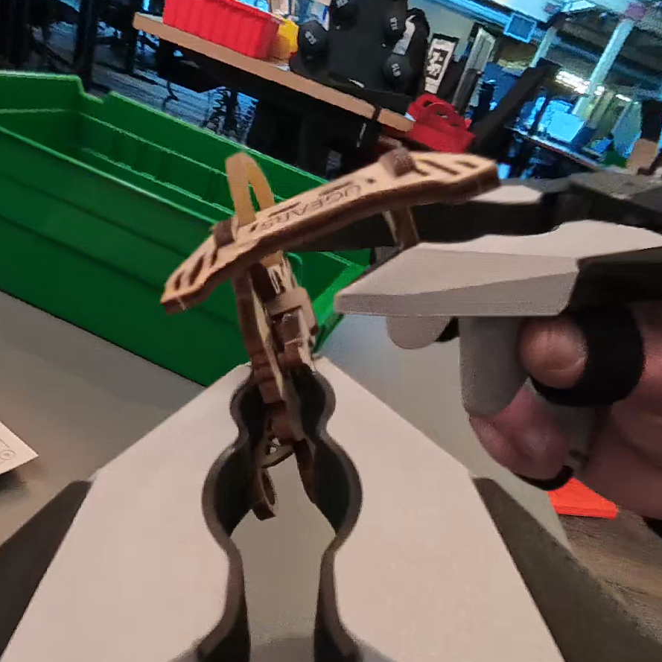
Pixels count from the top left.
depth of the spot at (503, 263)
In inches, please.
Roughly 7 in.
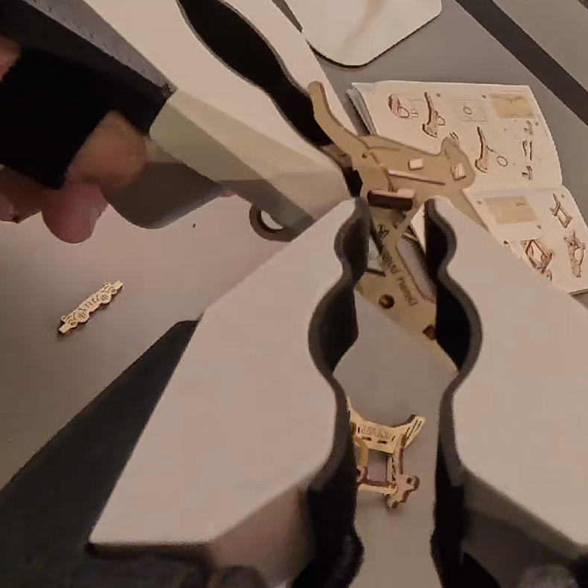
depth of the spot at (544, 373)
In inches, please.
Roughly 3 in.
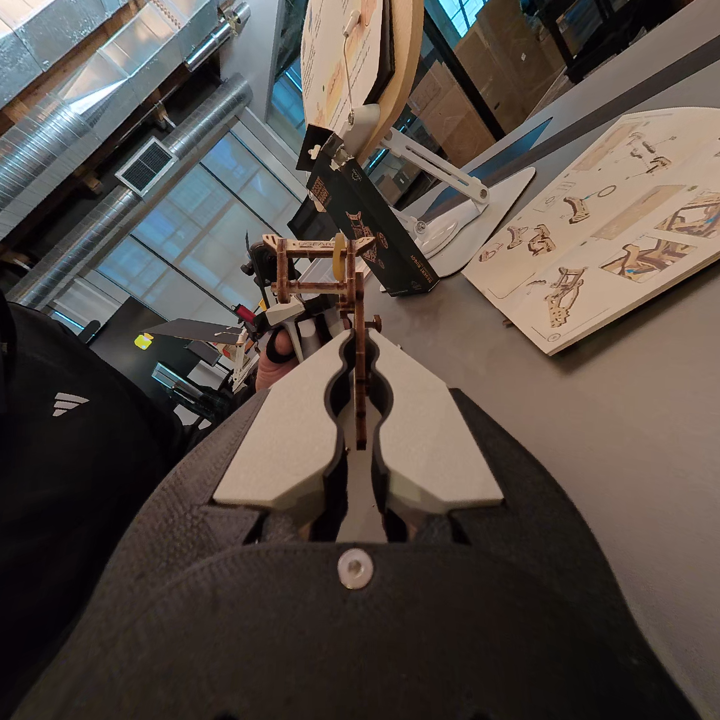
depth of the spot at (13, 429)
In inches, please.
Roughly 10 in.
